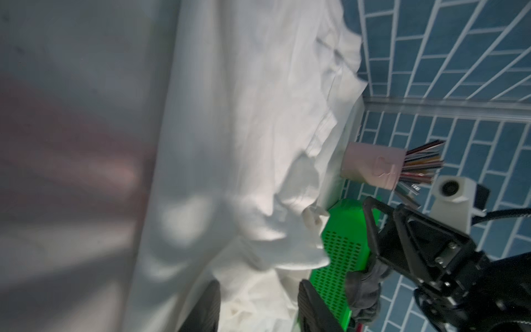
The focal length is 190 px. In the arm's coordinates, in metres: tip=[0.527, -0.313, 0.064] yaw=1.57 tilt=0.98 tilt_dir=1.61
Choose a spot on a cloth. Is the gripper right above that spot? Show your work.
Cloth: pixel (266, 88)
Spot straight below the gripper: (204, 255)
Error right in the picture ≈ 0.038 m
Error up in the picture ≈ 0.086 m
Picture right, in the arm's axes = (cos(yaw), sin(yaw)) = (cos(1.57), sin(1.57)) = (0.001, 1.000)
Picture up, in the arm's axes = (-sin(yaw), cos(yaw)) = (-1.000, 0.001)
Move = error right × picture right + error up × picture up = 0.038 × (0.001, 1.000) + 0.086 × (-1.000, 0.001) = (-0.086, 0.038) m
Goal = tip + move = (0.527, -0.313) + (-0.086, 0.038) = (0.441, -0.275) m
Distance to move = √((-0.086)² + 0.038²) = 0.094 m
Lined up (within 0.02 m)? 0.094 ≥ 0.02, so no
